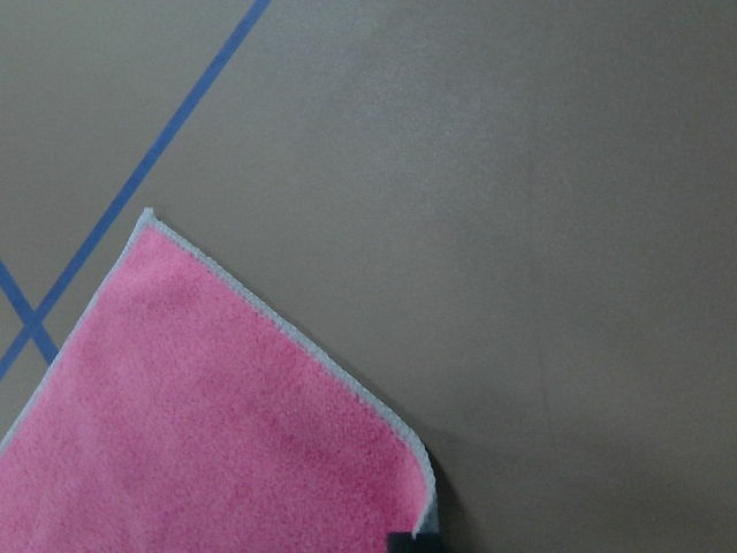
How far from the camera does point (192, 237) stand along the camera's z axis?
0.890 feet

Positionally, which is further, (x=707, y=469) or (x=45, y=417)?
(x=45, y=417)

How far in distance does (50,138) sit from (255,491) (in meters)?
0.269

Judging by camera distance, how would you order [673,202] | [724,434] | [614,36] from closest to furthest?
1. [724,434]
2. [673,202]
3. [614,36]

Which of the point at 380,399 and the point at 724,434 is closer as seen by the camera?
the point at 724,434

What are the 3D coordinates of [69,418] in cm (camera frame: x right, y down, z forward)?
(-15.5, 7.5, 27.5)

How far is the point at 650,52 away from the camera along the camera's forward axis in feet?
0.647

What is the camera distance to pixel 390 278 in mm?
220

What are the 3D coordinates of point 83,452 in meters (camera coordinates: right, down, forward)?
(-0.142, 0.089, 0.264)

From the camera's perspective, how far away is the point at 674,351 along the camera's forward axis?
0.173 meters

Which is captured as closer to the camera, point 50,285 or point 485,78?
point 485,78

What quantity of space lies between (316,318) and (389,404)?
50 mm

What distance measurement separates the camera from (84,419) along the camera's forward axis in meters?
0.269

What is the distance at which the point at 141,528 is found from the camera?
0.784 feet

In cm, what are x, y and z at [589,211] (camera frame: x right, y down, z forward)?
(8.0, -2.3, 19.4)

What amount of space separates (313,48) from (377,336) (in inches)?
5.92

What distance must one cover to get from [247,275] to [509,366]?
128 mm

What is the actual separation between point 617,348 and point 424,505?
0.087 metres

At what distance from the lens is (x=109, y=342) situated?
274 millimetres

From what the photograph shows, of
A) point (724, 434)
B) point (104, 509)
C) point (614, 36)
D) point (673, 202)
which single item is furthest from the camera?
point (104, 509)

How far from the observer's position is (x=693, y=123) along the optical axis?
0.608ft

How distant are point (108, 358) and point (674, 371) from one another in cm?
25.3

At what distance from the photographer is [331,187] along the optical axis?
24.3cm
